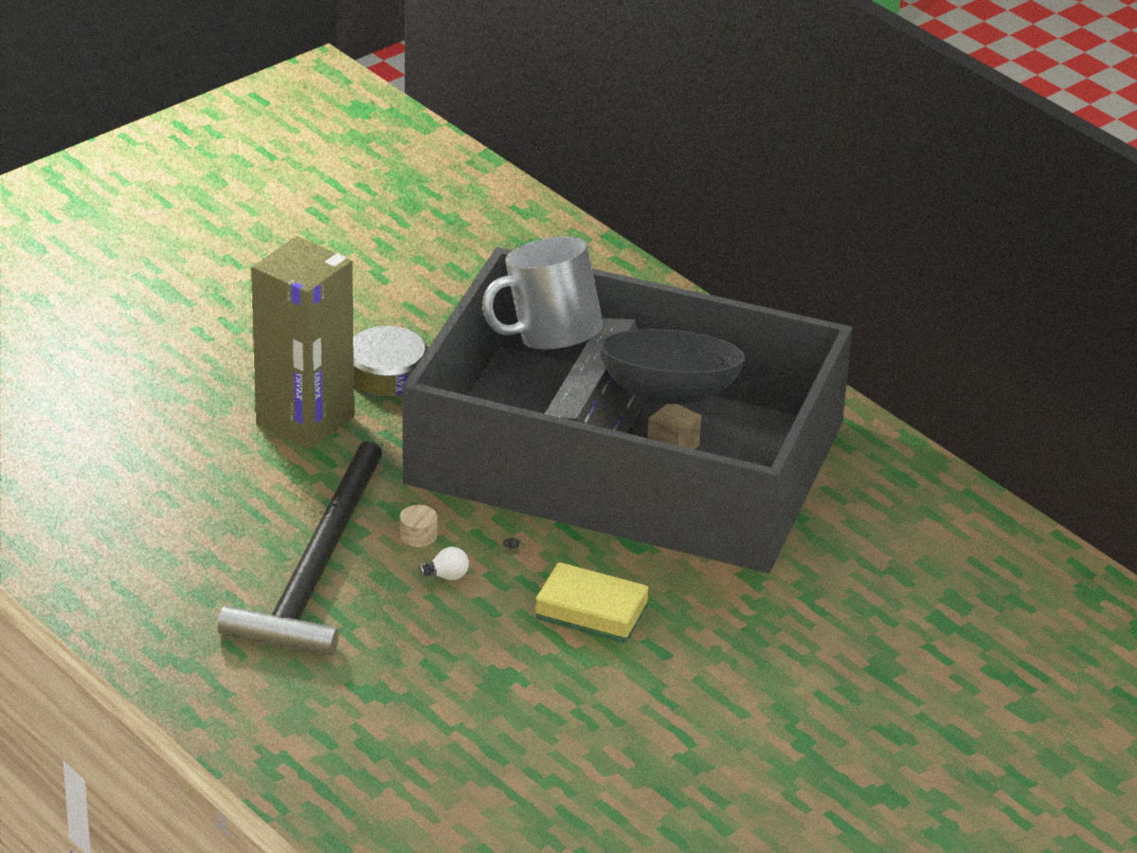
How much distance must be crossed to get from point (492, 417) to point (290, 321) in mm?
225

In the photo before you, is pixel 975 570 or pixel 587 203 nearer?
pixel 975 570

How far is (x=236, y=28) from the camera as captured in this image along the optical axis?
392.8 centimetres

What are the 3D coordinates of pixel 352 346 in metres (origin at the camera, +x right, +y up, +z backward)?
(-0.216, 0.080, -3.401)

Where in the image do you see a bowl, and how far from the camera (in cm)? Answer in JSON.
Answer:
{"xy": [671, 364], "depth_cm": 341.1}

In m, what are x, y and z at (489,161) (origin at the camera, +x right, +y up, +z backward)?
(-0.089, 0.299, -3.846)

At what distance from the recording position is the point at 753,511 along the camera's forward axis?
127.55 inches

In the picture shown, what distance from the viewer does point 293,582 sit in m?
3.21

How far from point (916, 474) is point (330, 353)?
59.9 cm

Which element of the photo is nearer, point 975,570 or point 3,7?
point 975,570

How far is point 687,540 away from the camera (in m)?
3.29

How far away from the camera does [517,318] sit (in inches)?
138.93

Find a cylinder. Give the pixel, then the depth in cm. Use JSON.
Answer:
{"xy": [418, 525], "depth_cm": 328.3}

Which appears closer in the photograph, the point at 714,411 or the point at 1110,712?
the point at 1110,712

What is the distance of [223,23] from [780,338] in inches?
33.95

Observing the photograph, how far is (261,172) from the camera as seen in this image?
381.3 centimetres

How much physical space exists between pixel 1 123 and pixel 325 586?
31.90 inches

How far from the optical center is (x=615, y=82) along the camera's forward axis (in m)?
3.86

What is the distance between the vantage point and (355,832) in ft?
9.77
